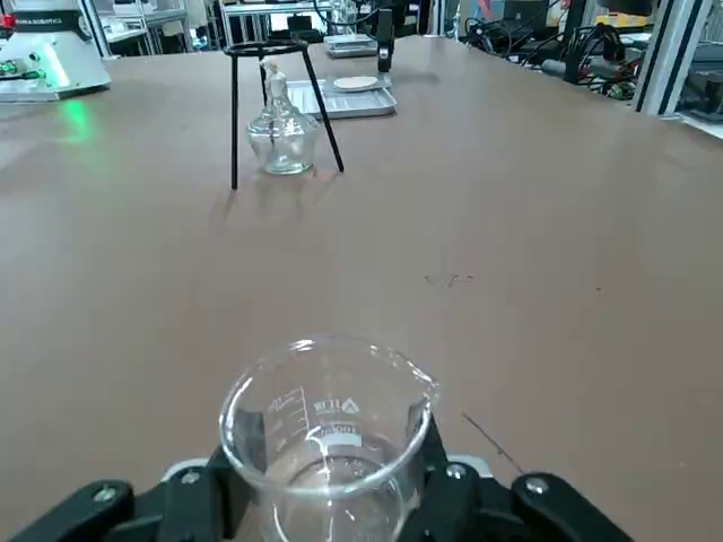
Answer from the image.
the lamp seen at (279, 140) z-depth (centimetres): 45.3
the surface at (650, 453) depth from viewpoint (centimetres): 18.5
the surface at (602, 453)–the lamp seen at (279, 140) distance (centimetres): 39.1
